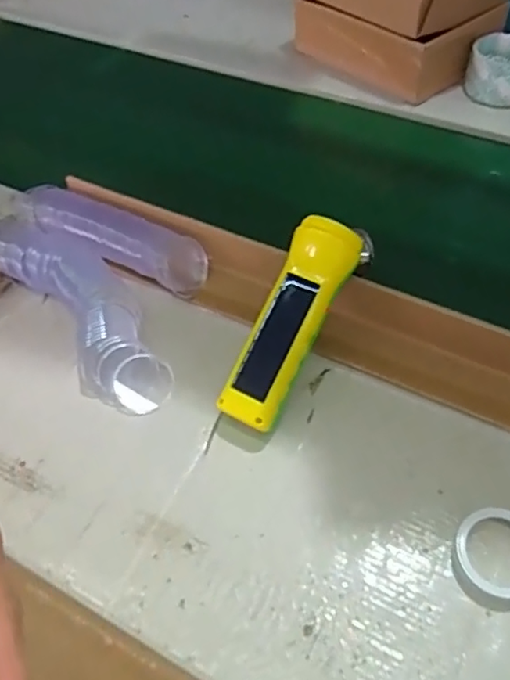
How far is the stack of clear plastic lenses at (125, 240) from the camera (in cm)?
53.0
